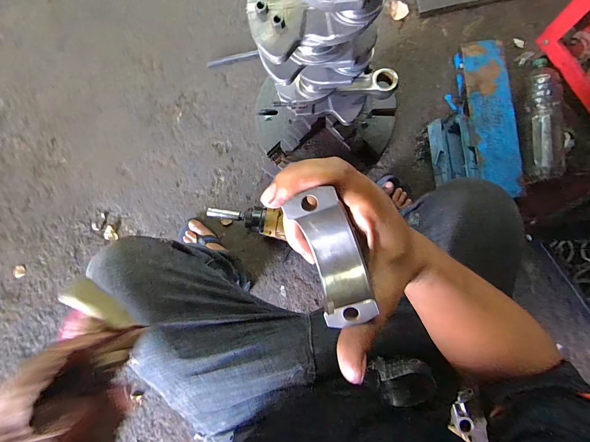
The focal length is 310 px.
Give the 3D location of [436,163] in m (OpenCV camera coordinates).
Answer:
(0.354, -0.145, 0.762)

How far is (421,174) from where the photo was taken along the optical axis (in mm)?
834

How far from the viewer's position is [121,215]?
0.924 metres

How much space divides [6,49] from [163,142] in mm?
663

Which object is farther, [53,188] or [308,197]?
[53,188]

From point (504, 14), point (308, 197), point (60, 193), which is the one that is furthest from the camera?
point (60, 193)

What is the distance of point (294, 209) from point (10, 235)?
46.27 inches

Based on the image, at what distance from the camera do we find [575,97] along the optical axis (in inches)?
30.20

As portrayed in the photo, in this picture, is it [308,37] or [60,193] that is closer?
[308,37]

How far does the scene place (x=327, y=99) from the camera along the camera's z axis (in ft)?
1.806

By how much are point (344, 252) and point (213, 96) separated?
2.878 feet

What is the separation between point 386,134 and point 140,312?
0.543 meters

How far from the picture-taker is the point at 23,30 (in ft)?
3.353

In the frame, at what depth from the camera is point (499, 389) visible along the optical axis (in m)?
0.317

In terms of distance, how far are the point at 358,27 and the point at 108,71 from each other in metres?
0.955

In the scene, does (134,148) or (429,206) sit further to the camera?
(134,148)

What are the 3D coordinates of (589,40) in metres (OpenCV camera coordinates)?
(0.713, -0.437, 0.738)

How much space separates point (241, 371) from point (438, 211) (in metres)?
0.316

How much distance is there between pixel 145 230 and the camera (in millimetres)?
910

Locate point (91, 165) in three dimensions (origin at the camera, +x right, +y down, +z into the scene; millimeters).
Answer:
(-638, -173, 955)

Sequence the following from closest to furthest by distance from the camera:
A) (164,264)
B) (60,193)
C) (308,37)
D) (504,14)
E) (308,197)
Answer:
(308,197), (308,37), (164,264), (504,14), (60,193)

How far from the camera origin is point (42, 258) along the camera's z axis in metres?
0.930

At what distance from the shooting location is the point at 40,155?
0.974 m
